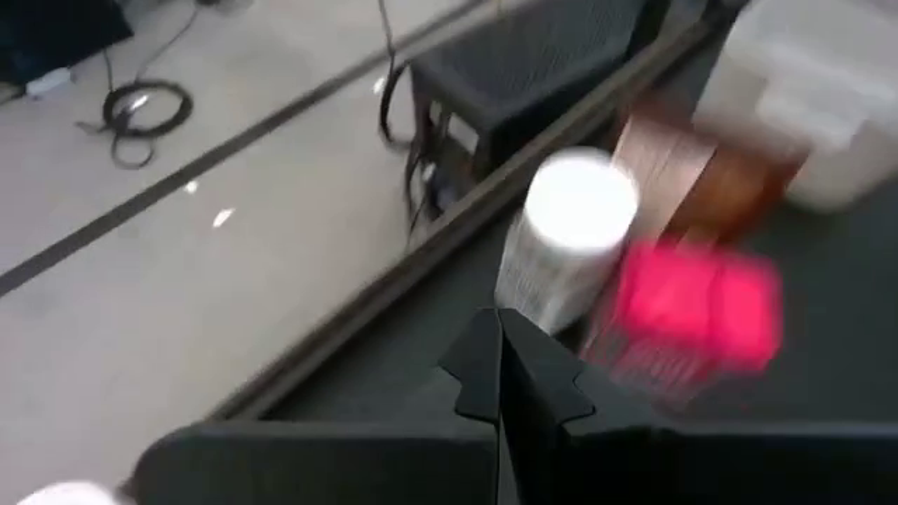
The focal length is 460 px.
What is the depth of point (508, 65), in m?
0.83
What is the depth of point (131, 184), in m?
1.41
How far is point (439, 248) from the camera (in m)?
0.29
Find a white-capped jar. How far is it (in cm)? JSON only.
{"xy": [570, 240], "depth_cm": 18.7}
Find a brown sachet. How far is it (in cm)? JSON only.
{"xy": [674, 155], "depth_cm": 21.1}
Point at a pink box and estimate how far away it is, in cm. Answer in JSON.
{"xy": [696, 303], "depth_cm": 19.4}
